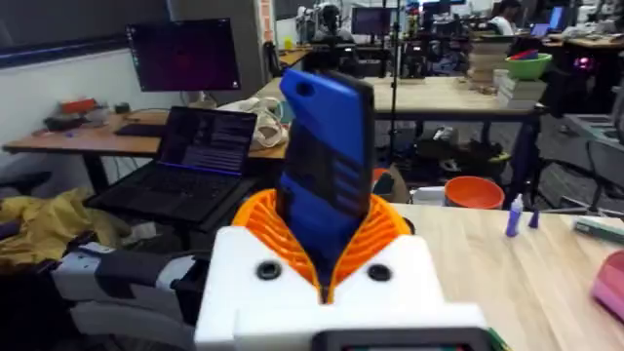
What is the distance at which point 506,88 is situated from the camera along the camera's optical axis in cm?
204.0

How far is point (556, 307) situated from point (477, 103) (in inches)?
67.45

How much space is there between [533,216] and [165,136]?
3.394ft

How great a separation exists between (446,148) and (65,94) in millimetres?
2354

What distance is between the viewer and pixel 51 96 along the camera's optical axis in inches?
72.66

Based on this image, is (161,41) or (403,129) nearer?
(161,41)

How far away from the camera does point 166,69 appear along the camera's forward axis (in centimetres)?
174.7

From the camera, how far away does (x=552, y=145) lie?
3.15m

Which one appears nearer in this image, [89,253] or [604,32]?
[89,253]

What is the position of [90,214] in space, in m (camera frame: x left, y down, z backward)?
(0.959, 0.190, -1.509)

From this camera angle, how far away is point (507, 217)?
0.85m

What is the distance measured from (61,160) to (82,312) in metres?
1.90

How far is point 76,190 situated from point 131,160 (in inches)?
35.65

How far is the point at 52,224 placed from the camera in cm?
136.0

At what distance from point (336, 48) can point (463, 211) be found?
2.94 metres

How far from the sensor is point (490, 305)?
61.0cm

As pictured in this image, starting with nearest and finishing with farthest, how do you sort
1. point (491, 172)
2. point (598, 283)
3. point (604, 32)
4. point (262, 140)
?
point (598, 283), point (262, 140), point (491, 172), point (604, 32)

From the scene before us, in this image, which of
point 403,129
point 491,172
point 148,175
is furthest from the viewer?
point 403,129

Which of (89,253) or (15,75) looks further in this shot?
(15,75)

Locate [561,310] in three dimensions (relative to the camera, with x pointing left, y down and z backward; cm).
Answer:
(-41.2, 23.7, -59.9)

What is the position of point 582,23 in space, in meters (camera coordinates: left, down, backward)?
(-3.093, -1.704, -4.135)

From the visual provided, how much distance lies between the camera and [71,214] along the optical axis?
4.660 feet

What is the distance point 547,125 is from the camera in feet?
12.00
